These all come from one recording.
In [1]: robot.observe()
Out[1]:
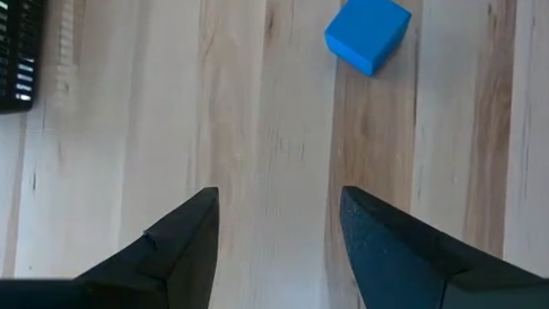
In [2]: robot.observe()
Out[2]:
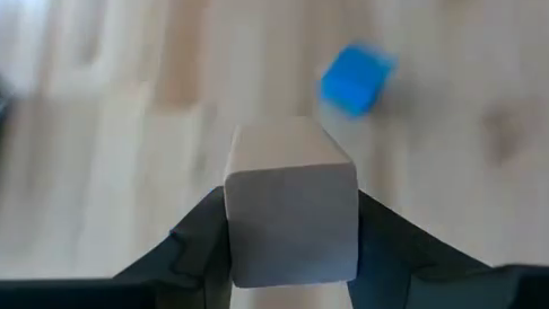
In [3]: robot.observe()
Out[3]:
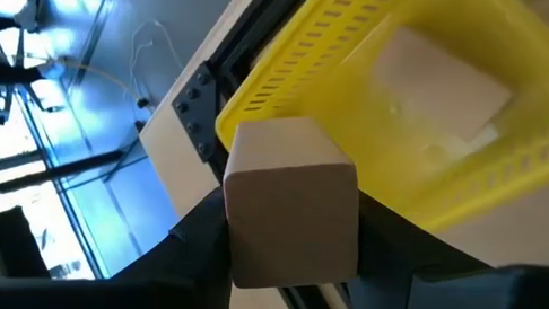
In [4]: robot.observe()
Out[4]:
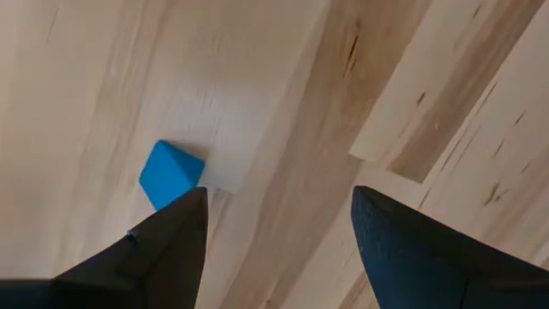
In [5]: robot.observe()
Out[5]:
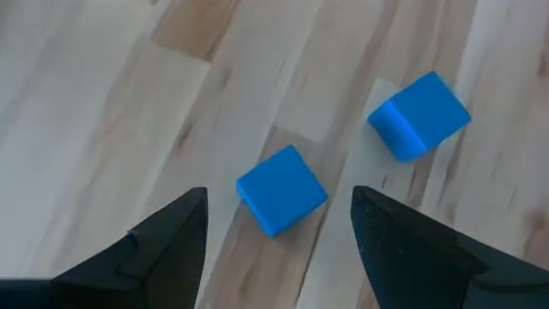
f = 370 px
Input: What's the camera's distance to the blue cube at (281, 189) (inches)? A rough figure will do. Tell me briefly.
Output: Somewhere near 6in.
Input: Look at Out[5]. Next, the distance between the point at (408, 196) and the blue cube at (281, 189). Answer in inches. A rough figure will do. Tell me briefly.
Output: Best guess: 3in.
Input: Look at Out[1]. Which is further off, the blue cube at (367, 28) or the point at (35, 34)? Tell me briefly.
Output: The more distant is the point at (35, 34).
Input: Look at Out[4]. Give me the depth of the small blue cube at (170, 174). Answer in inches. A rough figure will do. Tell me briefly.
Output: Depth: 7in.
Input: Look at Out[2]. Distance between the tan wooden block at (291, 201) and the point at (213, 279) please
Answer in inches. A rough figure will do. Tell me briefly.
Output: Close to 1in.
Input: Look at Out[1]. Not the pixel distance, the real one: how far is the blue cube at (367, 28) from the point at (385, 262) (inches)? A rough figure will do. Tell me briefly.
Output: That's roughly 5in.
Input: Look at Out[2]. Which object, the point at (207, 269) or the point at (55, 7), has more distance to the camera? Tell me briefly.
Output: The point at (55, 7) is further.
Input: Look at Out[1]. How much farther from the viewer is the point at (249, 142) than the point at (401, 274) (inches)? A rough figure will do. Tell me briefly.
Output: Estimated 6in.
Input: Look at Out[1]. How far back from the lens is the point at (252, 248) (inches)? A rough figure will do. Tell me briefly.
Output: Roughly 9in from the viewpoint.
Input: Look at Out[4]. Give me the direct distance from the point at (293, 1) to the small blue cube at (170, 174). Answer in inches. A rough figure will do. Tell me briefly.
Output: They're about 4in apart.
